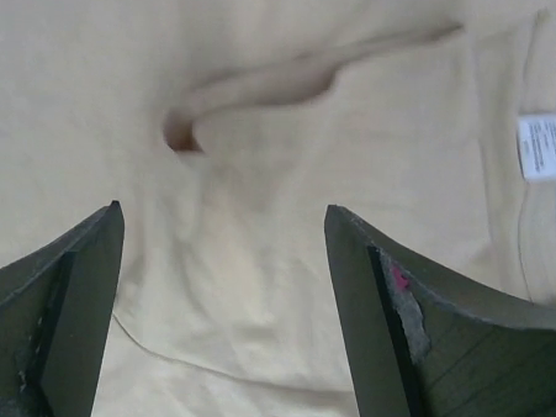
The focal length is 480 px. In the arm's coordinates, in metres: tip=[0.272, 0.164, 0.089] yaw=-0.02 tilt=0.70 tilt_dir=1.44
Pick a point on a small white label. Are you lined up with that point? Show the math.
Small white label: pixel (545, 133)
Spot straight below the gripper: (208, 166)
Error right in the image: about 0.167 m
Error up in the image: about 0.012 m
Image right, in the arm's axes = (cos(yaw), sin(yaw)) = (cos(-0.02), sin(-0.02)) = (1.000, -0.020)
Image up, in the arm's axes = (-sin(yaw), cos(yaw)) = (0.020, 1.000)
Move = error right * image right + error up * image up = 0.167 * (1.000, -0.020) + 0.012 * (0.020, 1.000) = (0.167, 0.009) m
Target = tip + move = (0.272, 0.164) + (0.167, 0.009) = (0.439, 0.173) m
Length of the move = sqrt(0.167^2 + 0.009^2) = 0.167 m
Lined up (within 0.02 m)? 0.167 >= 0.02, so no
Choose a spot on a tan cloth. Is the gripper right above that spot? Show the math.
Tan cloth: pixel (38, 1)
Spot straight below the gripper: (208, 166)
Error right in the image: about -0.071 m
Error up in the image: about 0.074 m
Image right, in the arm's axes = (cos(yaw), sin(yaw)) = (cos(-0.02), sin(-0.02)) = (1.000, -0.020)
Image up, in the arm's axes = (-sin(yaw), cos(yaw)) = (0.020, 1.000)
Move = error right * image right + error up * image up = -0.071 * (1.000, -0.020) + 0.074 * (0.020, 1.000) = (-0.070, 0.075) m
Target = tip + move = (0.272, 0.164) + (-0.070, 0.075) = (0.202, 0.239) m
Length of the move = sqrt((-0.070)^2 + 0.075^2) = 0.103 m
Lined up (within 0.02 m)? 0.103 >= 0.02, so no
